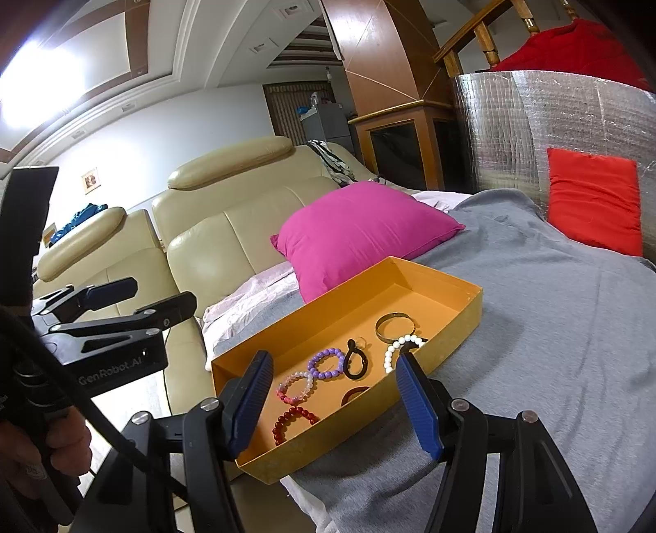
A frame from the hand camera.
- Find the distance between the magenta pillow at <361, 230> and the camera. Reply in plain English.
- Somewhere near 0.514 metres.
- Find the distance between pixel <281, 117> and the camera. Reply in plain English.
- Somewhere near 3.804 metres.
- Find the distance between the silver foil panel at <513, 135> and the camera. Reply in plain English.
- Somewhere near 0.670 metres.
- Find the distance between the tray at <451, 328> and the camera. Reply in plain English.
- Somewhere near 0.278 metres.
